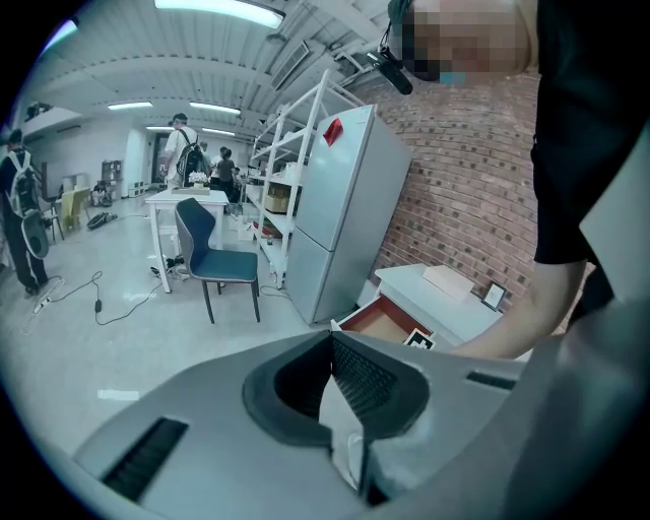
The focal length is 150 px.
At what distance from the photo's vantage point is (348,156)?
72.8 cm

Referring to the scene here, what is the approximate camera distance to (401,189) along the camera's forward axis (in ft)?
3.587

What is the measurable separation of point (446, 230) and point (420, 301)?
2.171 ft

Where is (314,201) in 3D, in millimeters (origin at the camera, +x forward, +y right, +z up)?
(985, -84, 374)

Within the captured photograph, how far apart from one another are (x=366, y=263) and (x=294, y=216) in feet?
2.968

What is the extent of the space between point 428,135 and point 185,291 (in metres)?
2.326

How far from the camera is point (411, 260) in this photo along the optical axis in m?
1.079

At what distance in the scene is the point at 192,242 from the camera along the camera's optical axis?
2.023 feet

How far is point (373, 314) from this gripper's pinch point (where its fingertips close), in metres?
0.722

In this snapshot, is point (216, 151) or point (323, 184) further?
point (216, 151)

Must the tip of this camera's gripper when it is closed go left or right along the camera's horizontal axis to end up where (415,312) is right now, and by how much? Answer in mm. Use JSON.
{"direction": "right", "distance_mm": 348}

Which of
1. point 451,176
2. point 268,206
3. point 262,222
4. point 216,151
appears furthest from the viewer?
point 216,151

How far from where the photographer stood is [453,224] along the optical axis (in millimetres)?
828

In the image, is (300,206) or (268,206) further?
(268,206)

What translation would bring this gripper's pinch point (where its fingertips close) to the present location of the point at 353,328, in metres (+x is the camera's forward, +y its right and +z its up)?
(0.585, 0.123, -0.290)

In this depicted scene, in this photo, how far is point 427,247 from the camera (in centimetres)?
98.2

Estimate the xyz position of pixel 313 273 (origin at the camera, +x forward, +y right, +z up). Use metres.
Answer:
(1.041, -0.093, -0.111)

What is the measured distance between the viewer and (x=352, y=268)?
1.127m

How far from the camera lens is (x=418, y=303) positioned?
508 millimetres

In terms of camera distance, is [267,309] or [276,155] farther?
[276,155]

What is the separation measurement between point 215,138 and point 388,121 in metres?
5.736

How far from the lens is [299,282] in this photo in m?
1.211

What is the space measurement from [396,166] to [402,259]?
0.690 m

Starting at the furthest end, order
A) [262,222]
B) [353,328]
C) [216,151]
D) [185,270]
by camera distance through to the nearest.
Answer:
[216,151] → [262,222] → [185,270] → [353,328]

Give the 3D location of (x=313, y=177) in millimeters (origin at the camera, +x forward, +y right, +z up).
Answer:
(986, -94, 557)

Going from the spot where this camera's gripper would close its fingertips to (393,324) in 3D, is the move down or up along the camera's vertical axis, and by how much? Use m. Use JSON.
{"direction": "down", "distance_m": 0.281}

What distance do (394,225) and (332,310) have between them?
86.6 centimetres
